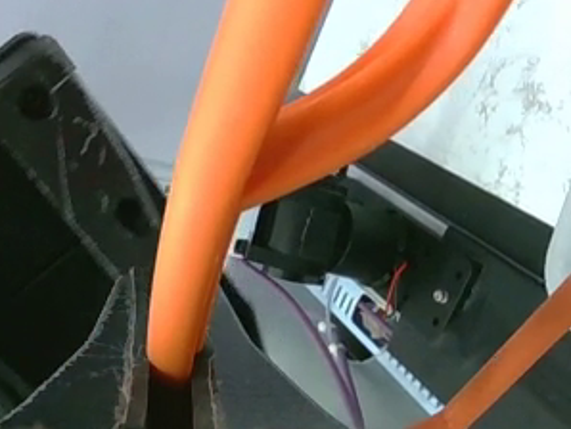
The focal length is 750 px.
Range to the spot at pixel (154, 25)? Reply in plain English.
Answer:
In this image, the depth of the spot at pixel (154, 25) is roughly 81.7 centimetres.
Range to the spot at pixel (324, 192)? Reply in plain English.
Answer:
In this image, the depth of the spot at pixel (324, 192) is roughly 58.1 centimetres.
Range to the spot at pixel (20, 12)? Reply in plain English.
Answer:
In this image, the depth of the spot at pixel (20, 12) is roughly 74.6 centimetres.
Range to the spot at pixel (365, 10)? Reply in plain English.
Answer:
In this image, the depth of the spot at pixel (365, 10) is roughly 78.3 centimetres.
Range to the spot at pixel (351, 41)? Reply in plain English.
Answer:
In this image, the depth of the spot at pixel (351, 41) is roughly 79.1 centimetres.
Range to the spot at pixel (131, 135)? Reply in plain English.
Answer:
In this image, the depth of the spot at pixel (131, 135) is roughly 85.3 centimetres.
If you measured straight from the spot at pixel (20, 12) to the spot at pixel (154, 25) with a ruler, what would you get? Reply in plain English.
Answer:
The vector from the spot at pixel (20, 12) to the spot at pixel (154, 25) has a length of 14.8 centimetres.
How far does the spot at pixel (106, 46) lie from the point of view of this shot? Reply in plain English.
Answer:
The image puts the spot at pixel (106, 46) at a depth of 80.0 centimetres.
